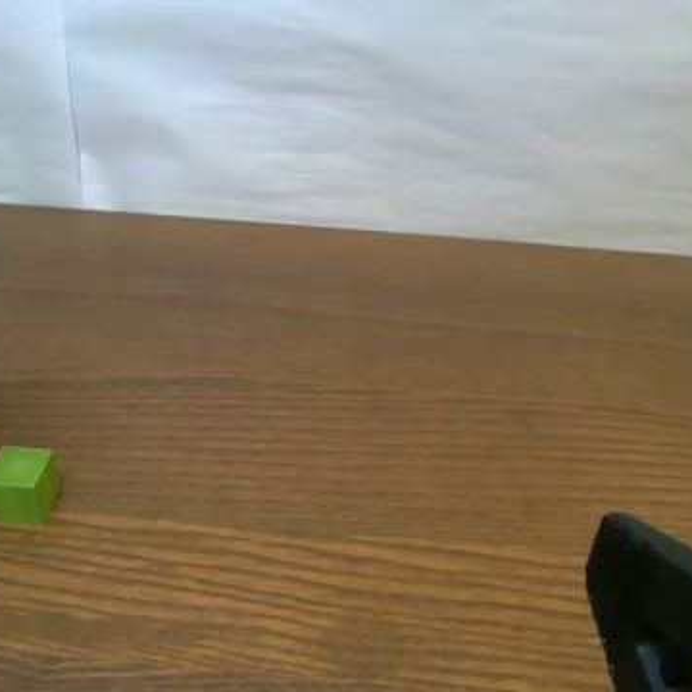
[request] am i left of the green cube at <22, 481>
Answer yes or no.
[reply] no
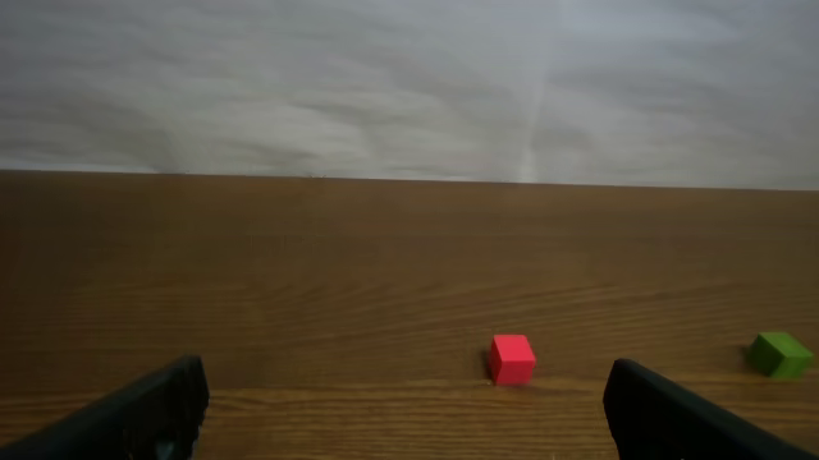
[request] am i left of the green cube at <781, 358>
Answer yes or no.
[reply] yes
